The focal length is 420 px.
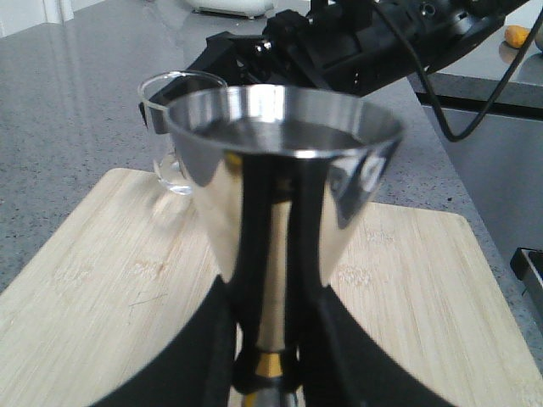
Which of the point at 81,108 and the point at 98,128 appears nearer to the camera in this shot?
the point at 98,128

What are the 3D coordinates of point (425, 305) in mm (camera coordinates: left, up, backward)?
(-88, -69, -243)

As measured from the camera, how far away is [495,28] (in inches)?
11.69

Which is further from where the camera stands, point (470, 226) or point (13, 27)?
point (13, 27)

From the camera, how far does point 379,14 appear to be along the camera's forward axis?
0.269m

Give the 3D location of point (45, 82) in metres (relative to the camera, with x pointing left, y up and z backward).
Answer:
(0.276, 0.127, -0.515)

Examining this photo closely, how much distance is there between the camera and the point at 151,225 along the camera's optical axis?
0.915 ft

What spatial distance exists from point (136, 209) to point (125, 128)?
172mm

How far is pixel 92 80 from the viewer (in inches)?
21.08

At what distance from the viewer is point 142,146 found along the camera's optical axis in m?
0.405

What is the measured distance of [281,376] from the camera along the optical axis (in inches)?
3.59

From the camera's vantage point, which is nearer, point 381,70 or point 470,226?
point 381,70

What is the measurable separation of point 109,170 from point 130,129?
0.374 ft

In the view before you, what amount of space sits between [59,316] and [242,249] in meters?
0.178

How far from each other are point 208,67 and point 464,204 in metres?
0.255

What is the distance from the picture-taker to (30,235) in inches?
11.29

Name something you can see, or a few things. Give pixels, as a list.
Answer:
- beaker (175, 127)

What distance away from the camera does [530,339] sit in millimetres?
248
